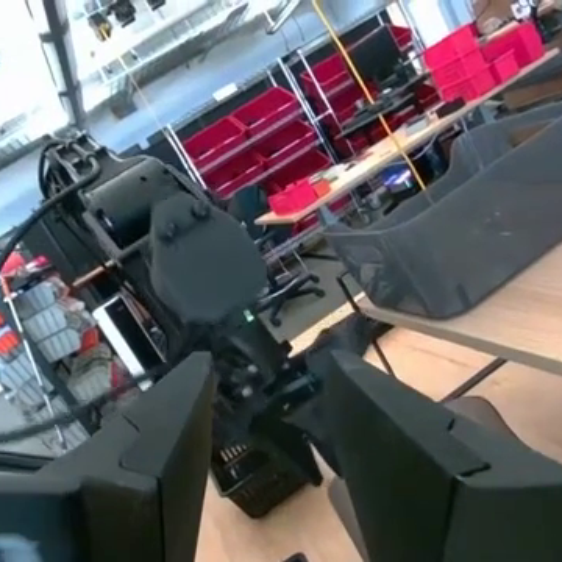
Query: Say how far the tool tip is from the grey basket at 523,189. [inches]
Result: About 13.2 inches.
